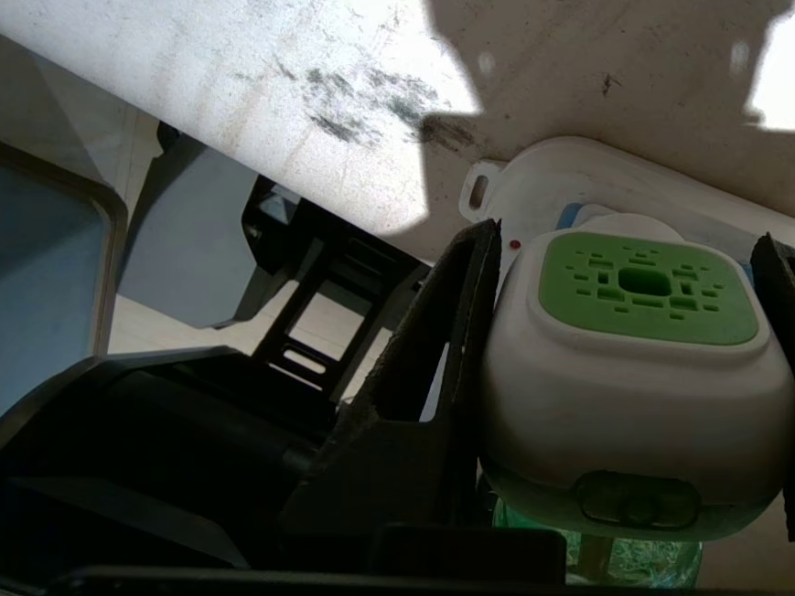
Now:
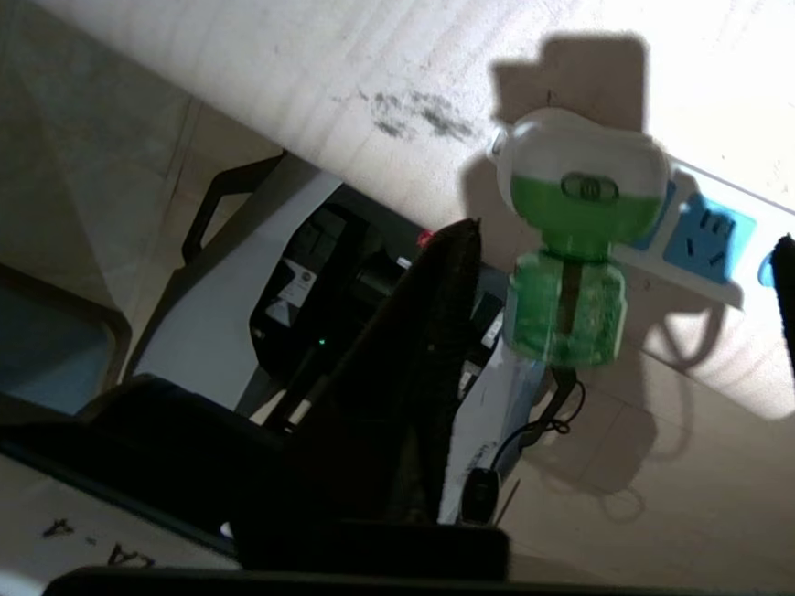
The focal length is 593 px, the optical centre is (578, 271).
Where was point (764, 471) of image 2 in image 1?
hidden
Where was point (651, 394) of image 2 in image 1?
hidden
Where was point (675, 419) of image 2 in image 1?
hidden
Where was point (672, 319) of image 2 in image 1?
hidden
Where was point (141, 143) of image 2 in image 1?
out of view
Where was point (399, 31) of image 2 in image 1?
out of view
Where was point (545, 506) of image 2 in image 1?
hidden
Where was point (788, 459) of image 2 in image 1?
out of view
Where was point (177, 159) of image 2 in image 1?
hidden
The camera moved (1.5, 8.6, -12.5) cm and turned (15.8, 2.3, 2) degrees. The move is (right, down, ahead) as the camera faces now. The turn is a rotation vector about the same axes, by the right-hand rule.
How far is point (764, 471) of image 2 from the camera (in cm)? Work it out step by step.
In image 1: hidden, so can't triangulate
Depth ≈ 132.9 cm
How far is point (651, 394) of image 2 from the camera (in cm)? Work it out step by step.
In image 1: hidden, so can't triangulate
Depth ≈ 129.2 cm
